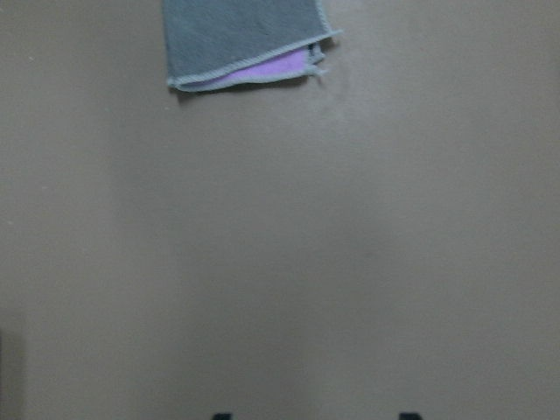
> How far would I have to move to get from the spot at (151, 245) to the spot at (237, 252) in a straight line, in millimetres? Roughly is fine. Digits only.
66
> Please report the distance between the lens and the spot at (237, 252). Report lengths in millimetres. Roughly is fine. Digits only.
303
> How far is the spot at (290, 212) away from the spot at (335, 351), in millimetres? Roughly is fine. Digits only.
105
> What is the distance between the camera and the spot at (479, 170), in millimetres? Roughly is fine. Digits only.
302
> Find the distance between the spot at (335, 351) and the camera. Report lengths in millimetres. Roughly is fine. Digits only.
288
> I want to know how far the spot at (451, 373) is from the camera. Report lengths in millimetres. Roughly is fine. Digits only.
281
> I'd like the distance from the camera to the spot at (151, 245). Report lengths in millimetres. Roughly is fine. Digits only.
308
